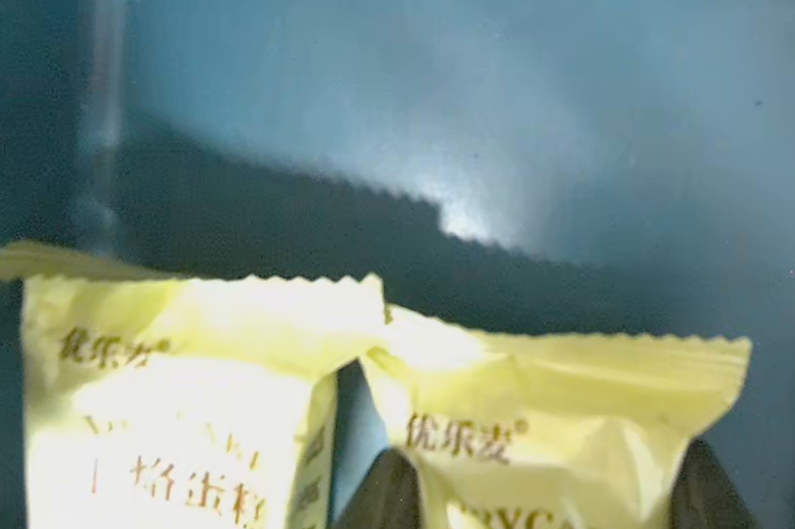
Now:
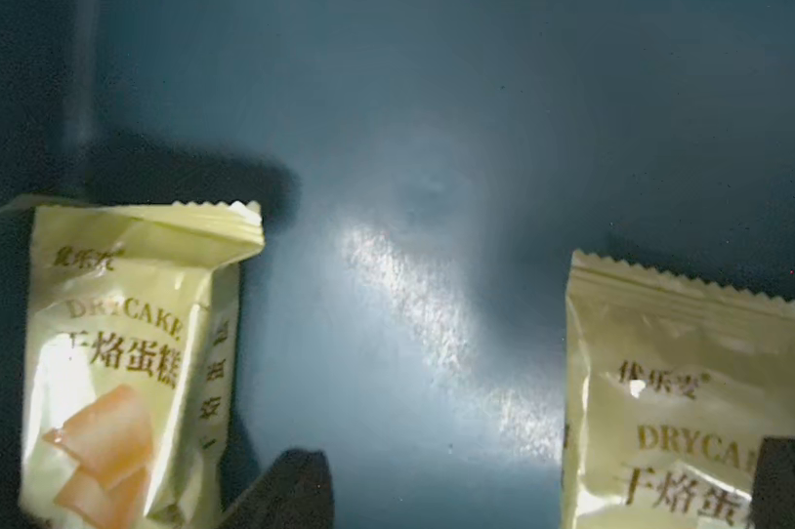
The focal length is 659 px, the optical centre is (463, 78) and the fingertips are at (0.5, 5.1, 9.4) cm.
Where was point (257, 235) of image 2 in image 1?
[379, 325]
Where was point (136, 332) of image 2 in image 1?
[194, 461]
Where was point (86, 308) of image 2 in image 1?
[115, 427]
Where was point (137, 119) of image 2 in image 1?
[186, 110]
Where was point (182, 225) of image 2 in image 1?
[257, 310]
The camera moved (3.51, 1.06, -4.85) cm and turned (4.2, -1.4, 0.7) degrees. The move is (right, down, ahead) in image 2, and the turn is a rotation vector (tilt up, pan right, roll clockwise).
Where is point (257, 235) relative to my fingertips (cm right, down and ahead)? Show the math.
Match in image 1: (379, 325)
Lens distortion: small
With the camera's turn undone = (379, 325) rotated by (-4.2, 1.4, -0.7) degrees = (396, 382)
Parallax in y = 382 - 235 = 147 px
Pixels from centre = 382 - 78 = 304 px
Depth = (focal length * move down - pixels from centre * move ahead) / parallax = (659 * 1.06 - 304 * (-4.85)) / 147 = (698.54 - (-1474.4)) / 147 = 2172.94 / 147 = 14.8 cm
Right of the camera ~ -4.6 cm
Down from the camera ~ 3.3 cm
From the fingertips = (right, down, depth) - fingertips = (-4.6, 3.3, 14.8) - (0.5, 5.1, 9.4) = (-5.1, -1.8, 5.4) cm
If I closed now, would that point be between the fingertips? no
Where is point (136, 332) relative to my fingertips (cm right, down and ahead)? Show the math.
Match in image 1: (194, 461)
Lens distortion: small
With the camera's turn undone = (194, 461) rotated by (-4.2, 1.4, -0.7) degrees = (206, 528)
Parallax in y = 528 - 332 = 196 px
Pixels from centre = 528 - 78 = 450 px
Depth = (focal length * move down - pixels from centre * move ahead) / parallax = (659 * 1.06 - 450 * (-4.85)) / 196 = (698.54 - (-2182.5)) / 196 = 2881.04 / 196 = 14.7 cm
Right of the camera ~ -7.3 cm
Down from the camera ~ 5.3 cm
From the fingertips = (right, down, depth) - fingertips = (-7.3, 5.3, 14.7) - (0.5, 5.1, 9.4) = (-7.8, 0.2, 5.3) cm
If I closed now, would that point be between the fingertips? no
